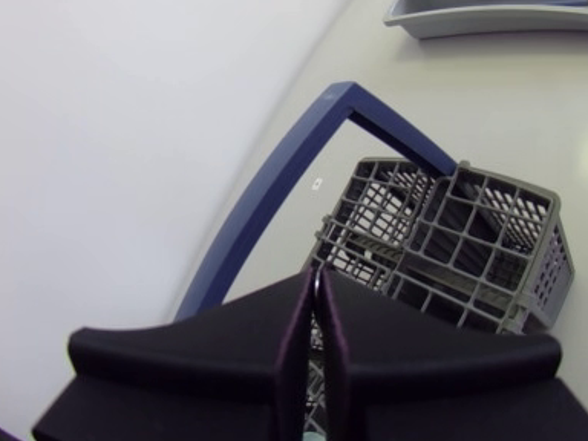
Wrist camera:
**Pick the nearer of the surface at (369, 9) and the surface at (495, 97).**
the surface at (495, 97)

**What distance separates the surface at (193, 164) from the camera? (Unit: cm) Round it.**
68 cm

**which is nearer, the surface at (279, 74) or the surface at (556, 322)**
the surface at (556, 322)

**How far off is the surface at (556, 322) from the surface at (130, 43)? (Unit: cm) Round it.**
74 cm

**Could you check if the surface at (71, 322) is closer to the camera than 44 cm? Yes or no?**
no

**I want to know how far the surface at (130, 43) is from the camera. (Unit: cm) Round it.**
55 cm

